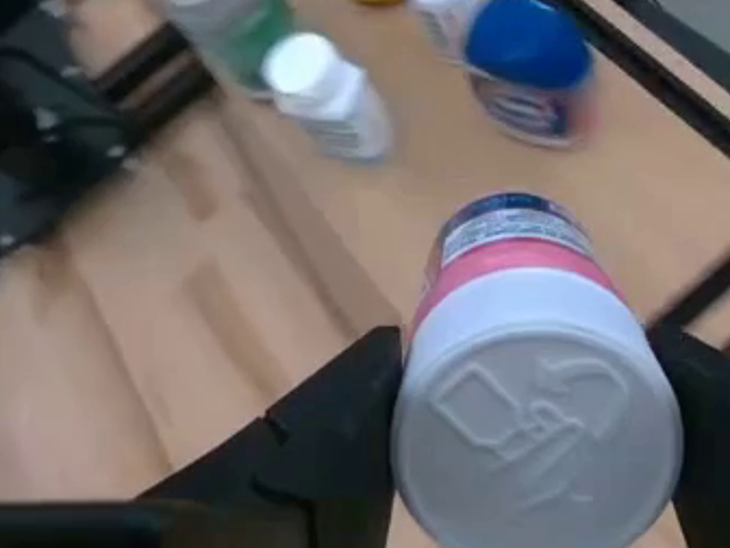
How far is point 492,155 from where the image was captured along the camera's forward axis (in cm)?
42.0

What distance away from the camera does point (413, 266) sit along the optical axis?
41.8cm

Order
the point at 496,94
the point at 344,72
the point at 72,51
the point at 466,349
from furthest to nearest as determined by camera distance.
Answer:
the point at 72,51, the point at 344,72, the point at 496,94, the point at 466,349

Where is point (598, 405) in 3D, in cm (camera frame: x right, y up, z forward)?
(2.9, -1.7, 8.7)

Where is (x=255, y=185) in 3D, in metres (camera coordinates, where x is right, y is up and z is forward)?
(-0.079, 0.066, 0.540)

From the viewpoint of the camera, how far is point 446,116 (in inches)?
17.40

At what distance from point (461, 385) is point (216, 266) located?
1.494 ft

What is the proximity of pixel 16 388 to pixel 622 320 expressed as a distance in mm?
556

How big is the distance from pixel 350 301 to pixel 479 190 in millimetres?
119

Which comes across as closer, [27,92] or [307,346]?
[307,346]

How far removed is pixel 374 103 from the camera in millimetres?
418

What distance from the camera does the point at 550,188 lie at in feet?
1.304

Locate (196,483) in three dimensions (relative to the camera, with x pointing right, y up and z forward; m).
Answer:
(-0.014, -0.018, 0.065)

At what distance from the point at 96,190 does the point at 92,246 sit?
1.95 inches

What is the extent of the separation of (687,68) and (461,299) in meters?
0.401

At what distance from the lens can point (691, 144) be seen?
0.371 meters

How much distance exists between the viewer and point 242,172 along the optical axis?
0.548m

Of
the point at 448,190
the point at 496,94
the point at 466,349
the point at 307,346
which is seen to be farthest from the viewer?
the point at 307,346

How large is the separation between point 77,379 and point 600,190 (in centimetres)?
38.9

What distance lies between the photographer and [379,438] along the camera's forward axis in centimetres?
8.5

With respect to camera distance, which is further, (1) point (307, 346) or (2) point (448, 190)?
(1) point (307, 346)

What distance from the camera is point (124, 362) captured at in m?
0.531

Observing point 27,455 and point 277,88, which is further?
point 27,455
